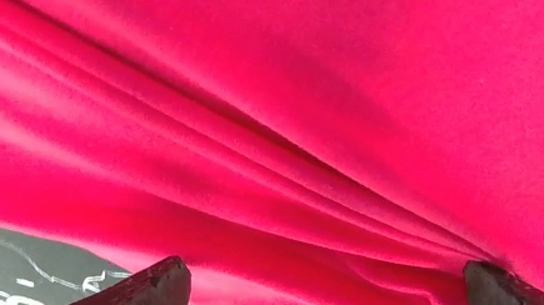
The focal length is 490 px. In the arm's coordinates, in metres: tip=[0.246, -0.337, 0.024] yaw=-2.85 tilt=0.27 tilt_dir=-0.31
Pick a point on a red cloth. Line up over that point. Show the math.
Red cloth: pixel (330, 103)
Where the gripper would land: (333, 255)
Offset right in the picture ≈ 0.000 m
Offset up in the picture ≈ 0.054 m
Picture right, in the arm's axes = (cos(yaw), sin(yaw)) = (cos(-2.85), sin(-2.85)) = (-0.958, -0.287)
Picture up, in the arm's axes = (-sin(yaw), cos(yaw)) = (0.287, -0.958)
Move = offset right * picture right + offset up * picture up = 0.000 * (-0.958, -0.287) + 0.054 * (0.287, -0.958) = (0.015, -0.052) m
Target = tip + move = (0.246, -0.337) + (0.015, -0.052) = (0.261, -0.389) m
Length of the move = sqrt(0.015^2 + (-0.052)^2) = 0.054 m
Lined up before moving (within 0.02 m)? 0.054 >= 0.02, so no
